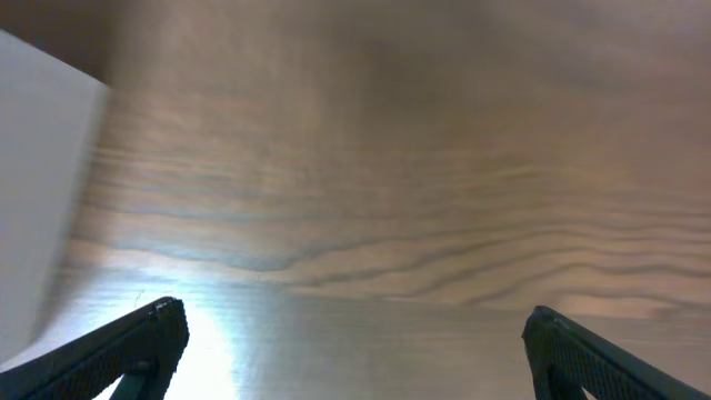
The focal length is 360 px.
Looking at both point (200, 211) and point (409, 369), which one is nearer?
point (200, 211)

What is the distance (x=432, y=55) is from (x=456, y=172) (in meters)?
0.096

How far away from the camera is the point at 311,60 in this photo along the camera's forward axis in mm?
273

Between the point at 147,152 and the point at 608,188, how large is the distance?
38.1cm

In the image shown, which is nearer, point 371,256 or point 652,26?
point 371,256

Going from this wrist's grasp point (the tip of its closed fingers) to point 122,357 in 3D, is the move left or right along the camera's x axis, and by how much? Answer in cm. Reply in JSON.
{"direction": "left", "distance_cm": 4.7}

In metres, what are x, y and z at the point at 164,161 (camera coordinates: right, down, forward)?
(-0.135, -0.026, 0.258)

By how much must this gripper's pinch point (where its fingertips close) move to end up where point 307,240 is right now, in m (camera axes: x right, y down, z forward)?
(-0.034, -0.003, 0.181)

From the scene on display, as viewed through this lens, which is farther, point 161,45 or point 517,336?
point 517,336

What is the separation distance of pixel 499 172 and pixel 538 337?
0.764 feet

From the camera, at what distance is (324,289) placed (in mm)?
279

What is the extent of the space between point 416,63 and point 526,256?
0.185 metres

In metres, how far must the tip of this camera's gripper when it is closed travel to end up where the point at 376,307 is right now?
0.199

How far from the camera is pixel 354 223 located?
0.282m

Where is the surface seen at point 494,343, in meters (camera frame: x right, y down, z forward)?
(0.121, 0.123, 0.304)

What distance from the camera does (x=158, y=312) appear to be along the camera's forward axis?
0.087 m

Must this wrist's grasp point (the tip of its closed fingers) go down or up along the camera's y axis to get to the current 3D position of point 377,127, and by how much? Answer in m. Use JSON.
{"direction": "up", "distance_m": 0.091}

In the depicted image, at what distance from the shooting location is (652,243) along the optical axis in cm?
32.7

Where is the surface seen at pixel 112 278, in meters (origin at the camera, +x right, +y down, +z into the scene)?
(-0.170, 0.057, 0.254)

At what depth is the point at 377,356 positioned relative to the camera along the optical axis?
287mm

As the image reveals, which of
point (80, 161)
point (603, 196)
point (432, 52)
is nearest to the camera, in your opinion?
point (80, 161)

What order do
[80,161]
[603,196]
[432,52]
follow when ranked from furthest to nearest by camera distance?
[603,196]
[432,52]
[80,161]

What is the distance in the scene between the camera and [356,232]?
0.282 m

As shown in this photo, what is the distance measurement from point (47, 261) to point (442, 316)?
0.961 feet

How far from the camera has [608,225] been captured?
1.048 feet

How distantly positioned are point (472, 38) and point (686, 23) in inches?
8.27

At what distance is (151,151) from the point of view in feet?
0.841
